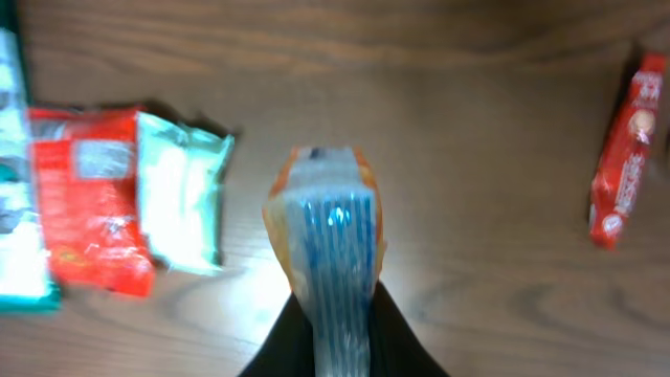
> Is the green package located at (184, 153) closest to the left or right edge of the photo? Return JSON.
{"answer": "left"}
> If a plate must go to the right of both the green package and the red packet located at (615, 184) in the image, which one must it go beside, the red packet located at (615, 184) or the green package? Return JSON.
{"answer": "the red packet"}
